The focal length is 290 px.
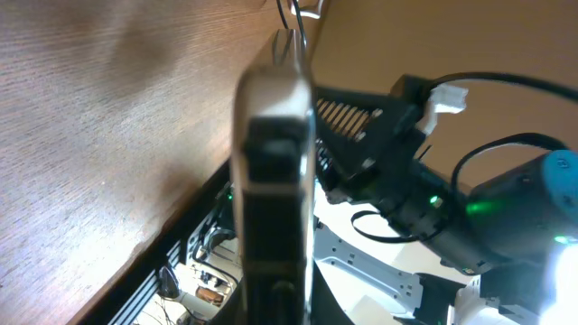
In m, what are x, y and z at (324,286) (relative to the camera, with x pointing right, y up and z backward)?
(0.008, -0.030, -0.070)

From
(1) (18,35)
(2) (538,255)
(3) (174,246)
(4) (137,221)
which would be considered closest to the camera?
(1) (18,35)

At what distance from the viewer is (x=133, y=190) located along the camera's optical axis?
26.1 cm

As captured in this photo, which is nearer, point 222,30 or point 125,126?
point 125,126

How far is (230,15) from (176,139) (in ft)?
0.449

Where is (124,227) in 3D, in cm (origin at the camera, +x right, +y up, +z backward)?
(-15.4, -6.0, -27.1)

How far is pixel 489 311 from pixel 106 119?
42.0 centimetres

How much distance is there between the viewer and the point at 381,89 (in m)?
0.806

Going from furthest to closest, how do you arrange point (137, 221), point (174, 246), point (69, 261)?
point (174, 246) > point (137, 221) > point (69, 261)

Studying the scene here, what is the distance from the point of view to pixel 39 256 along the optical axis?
0.191 metres

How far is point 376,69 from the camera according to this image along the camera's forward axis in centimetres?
78.6

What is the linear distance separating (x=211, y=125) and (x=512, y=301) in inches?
13.41

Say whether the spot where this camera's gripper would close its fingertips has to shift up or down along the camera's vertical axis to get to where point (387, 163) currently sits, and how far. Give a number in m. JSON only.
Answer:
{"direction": "up", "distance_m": 0.033}

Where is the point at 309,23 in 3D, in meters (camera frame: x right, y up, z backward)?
(0.041, 0.295, -0.616)

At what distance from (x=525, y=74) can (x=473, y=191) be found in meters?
0.654

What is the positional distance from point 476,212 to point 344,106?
0.123 metres

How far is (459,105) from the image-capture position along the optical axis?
25.0cm

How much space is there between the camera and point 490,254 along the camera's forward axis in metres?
0.222

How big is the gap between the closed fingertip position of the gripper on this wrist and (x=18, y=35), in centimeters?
15.5

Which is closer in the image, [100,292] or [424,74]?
[100,292]

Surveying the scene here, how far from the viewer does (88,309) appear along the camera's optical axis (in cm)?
27.2

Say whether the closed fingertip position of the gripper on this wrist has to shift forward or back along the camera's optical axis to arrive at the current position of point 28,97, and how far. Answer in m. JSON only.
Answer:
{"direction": "forward", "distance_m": 0.049}

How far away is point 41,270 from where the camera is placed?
0.198 meters

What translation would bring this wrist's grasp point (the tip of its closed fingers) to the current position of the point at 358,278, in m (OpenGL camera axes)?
(0.101, -0.133, -0.327)

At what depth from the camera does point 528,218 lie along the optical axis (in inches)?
7.00

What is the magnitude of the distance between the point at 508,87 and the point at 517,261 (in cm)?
65.1

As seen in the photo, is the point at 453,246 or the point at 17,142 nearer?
the point at 17,142
